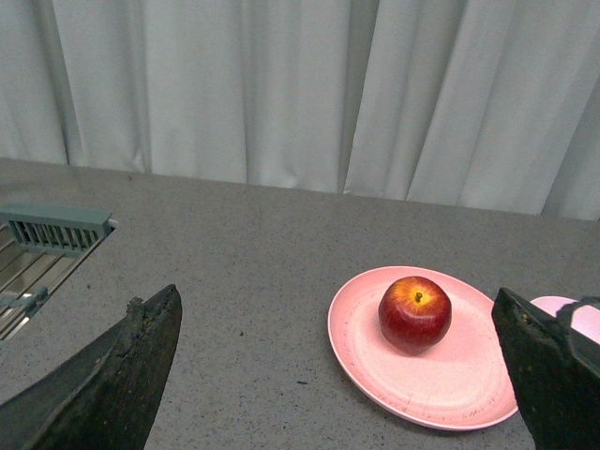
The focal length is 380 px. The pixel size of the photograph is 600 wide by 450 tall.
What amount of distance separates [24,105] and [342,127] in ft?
2.099

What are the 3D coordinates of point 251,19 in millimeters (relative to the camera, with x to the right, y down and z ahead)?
(-80, -353, 621)

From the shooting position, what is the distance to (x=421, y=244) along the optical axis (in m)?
0.628

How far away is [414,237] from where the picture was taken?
64.3 centimetres

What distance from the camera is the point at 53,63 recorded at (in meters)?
0.716

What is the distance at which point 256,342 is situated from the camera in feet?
1.441

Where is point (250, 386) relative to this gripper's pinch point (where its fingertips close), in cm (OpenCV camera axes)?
(-6.1, 14.5, 28.9)

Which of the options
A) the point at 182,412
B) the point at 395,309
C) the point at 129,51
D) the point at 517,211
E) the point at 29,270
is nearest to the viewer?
the point at 182,412

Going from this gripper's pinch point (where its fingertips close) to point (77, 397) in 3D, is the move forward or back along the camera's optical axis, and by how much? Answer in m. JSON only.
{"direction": "back", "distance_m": 0.040}

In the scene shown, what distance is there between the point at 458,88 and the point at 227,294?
495mm

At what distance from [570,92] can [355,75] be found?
0.351 metres

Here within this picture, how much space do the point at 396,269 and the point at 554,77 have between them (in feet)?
1.371

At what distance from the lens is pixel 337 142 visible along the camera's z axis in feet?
2.324

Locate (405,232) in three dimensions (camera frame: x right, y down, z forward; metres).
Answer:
(0.185, 0.004, 0.653)

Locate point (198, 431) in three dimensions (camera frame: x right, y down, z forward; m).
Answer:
(-0.095, 0.189, 0.348)

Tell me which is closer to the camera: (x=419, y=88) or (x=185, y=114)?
(x=419, y=88)

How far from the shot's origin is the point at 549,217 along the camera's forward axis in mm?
733

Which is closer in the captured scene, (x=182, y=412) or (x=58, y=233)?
(x=182, y=412)

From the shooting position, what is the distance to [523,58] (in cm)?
59.3

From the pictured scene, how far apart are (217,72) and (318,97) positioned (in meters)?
0.185

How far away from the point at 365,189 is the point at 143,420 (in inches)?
27.58

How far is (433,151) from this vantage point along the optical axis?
0.680 meters

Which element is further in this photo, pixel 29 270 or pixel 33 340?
pixel 29 270

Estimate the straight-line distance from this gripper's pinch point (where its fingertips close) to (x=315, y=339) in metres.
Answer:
0.364

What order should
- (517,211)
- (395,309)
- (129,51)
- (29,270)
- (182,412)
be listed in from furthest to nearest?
1. (517,211)
2. (129,51)
3. (29,270)
4. (395,309)
5. (182,412)

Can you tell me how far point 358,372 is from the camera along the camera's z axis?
0.401 meters

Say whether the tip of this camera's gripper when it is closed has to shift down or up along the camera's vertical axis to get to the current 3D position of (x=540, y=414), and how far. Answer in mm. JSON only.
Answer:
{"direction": "down", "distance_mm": 22}
